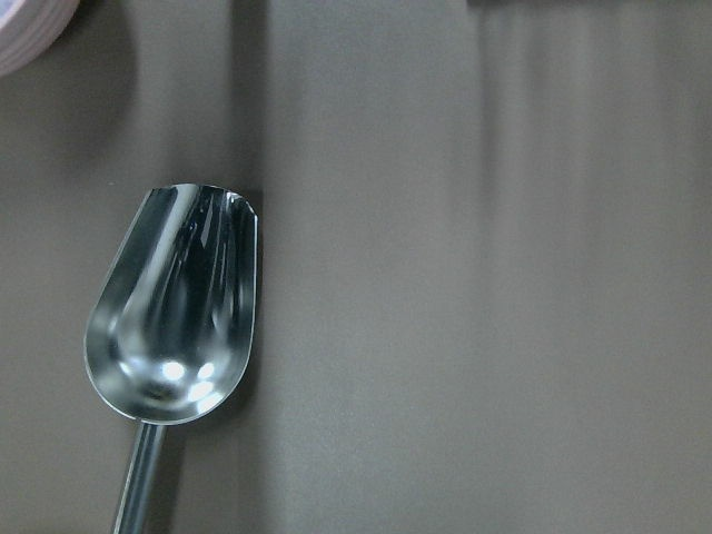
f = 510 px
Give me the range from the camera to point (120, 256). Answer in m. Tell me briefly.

The depth is 0.31 metres.

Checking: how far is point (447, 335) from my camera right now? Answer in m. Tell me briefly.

That's 0.35 metres.

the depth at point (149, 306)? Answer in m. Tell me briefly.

0.32 metres, roughly.

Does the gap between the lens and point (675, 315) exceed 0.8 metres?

No

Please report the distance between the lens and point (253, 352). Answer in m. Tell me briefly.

The depth is 0.35 metres.

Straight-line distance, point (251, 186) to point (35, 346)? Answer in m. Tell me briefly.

Around 0.18 metres.

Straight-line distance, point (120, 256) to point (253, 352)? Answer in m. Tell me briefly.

Best guess: 0.10 metres.

